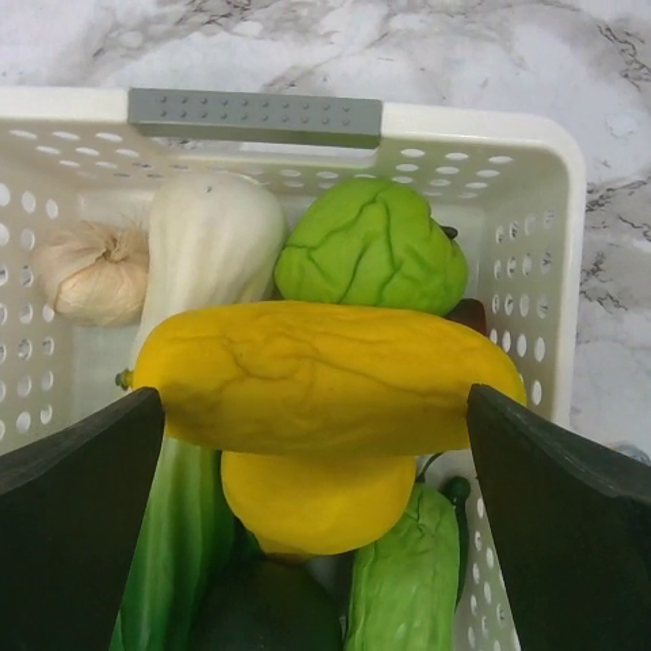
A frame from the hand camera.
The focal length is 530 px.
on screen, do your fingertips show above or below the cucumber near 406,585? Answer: Above.
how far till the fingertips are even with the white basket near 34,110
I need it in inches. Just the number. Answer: 3.1
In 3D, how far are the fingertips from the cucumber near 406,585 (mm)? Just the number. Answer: 102
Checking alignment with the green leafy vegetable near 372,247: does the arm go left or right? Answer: right
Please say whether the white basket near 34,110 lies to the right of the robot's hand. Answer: No.
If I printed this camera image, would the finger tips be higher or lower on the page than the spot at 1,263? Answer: Lower.
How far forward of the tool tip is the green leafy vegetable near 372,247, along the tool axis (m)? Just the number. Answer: 0.055
